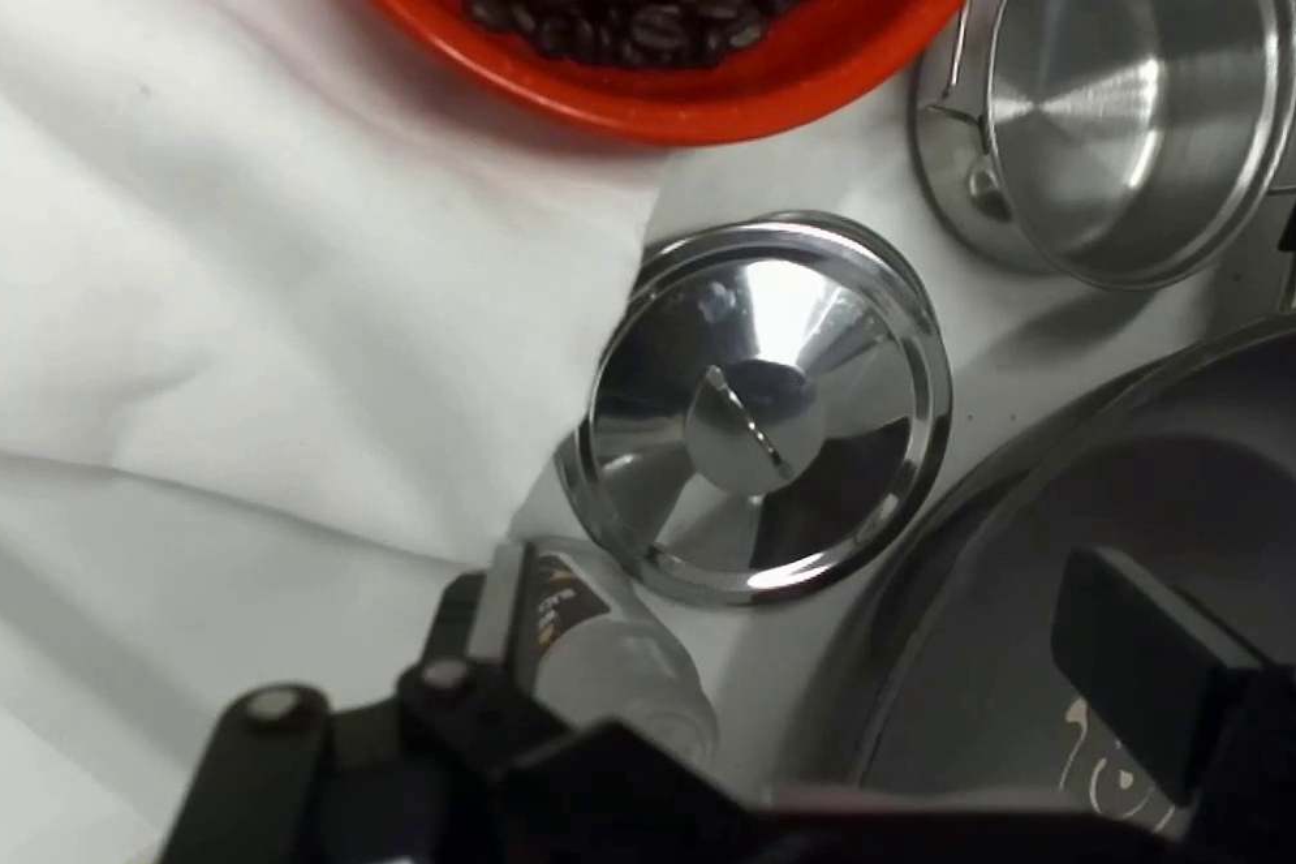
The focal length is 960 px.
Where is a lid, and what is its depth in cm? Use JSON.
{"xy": [808, 476], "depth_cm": 25.2}
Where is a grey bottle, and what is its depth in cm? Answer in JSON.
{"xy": [612, 650], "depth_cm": 18.8}
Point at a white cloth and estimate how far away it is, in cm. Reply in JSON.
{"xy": [171, 262], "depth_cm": 17.0}
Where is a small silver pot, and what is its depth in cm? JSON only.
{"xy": [1140, 132], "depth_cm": 27.6}
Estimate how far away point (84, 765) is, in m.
0.21
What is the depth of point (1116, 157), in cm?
27.6
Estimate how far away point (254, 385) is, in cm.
18.3
